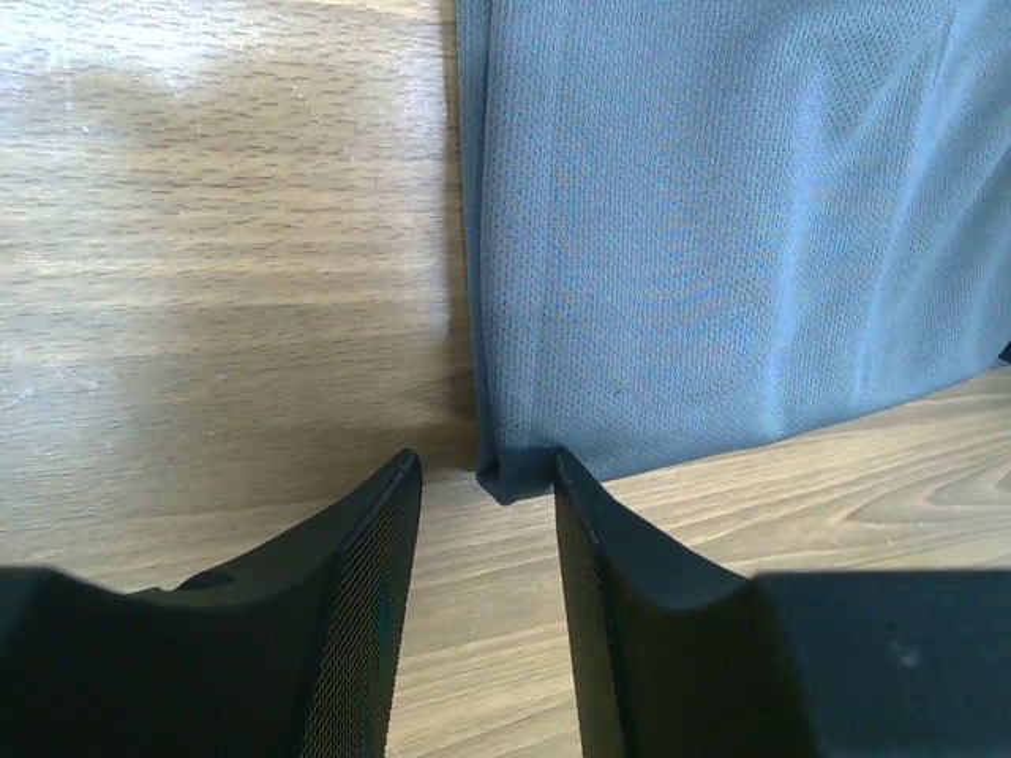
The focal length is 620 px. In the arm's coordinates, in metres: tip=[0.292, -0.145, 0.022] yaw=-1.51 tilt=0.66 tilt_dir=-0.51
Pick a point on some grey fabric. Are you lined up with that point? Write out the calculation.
Grey fabric: at (738, 206)
Spot straight below the gripper: (472, 451)
Error right in the picture ~ 0.070 m
Error up in the picture ~ 0.059 m
Picture right, in the arm's axes = (cos(yaw), sin(yaw)) = (cos(-1.51), sin(-1.51)) = (0.061, -0.998)
Picture up, in the arm's axes = (-sin(yaw), cos(yaw)) = (0.998, 0.061)
Move = error right * picture right + error up * picture up = 0.070 * (0.061, -0.998) + 0.059 * (0.998, 0.061) = (0.063, -0.066) m
Target = tip + move = (0.292, -0.145) + (0.063, -0.066) = (0.355, -0.211) m
Distance to move = sqrt(0.063**2 + (-0.066)**2) = 0.091 m
Lined up (within 0.02 m)? 0.091 >= 0.02, so no
